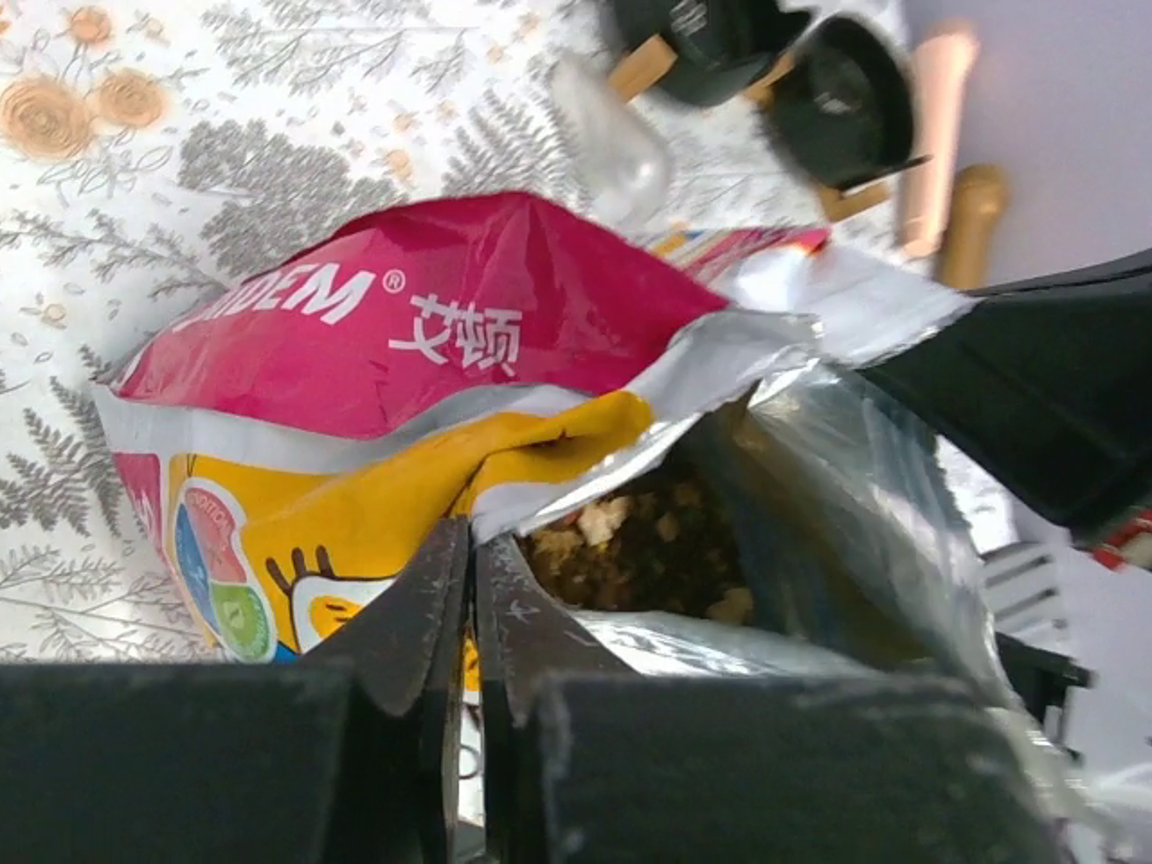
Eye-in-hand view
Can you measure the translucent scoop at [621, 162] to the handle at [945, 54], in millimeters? 402 millimeters
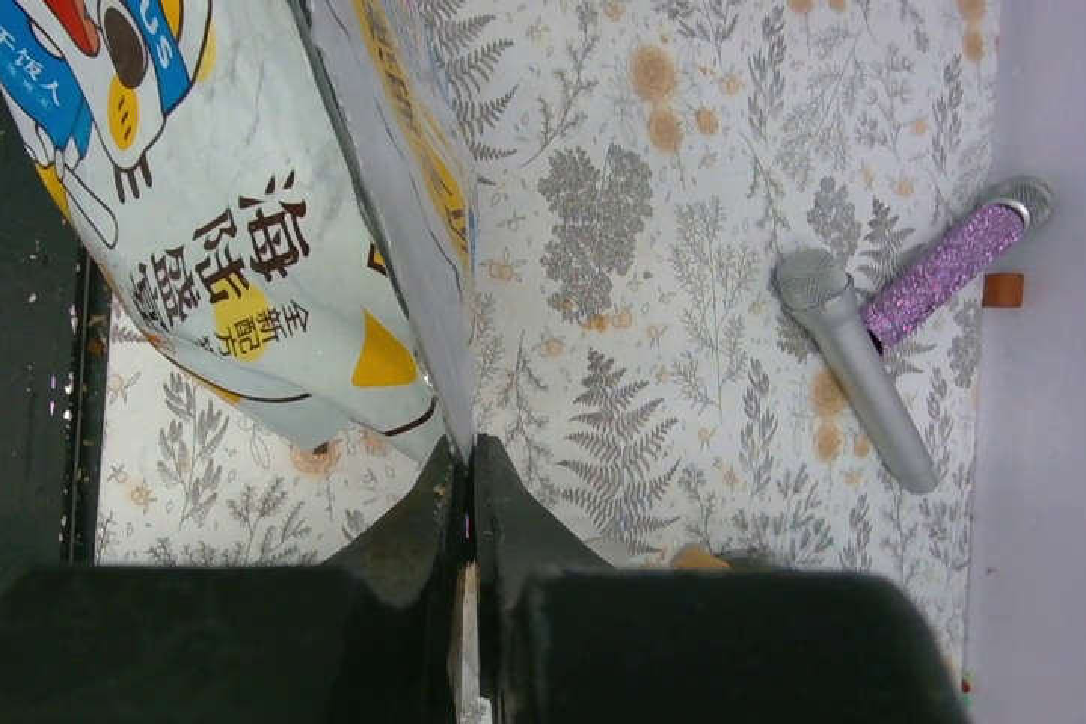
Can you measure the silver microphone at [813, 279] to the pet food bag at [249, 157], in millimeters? 431 millimeters
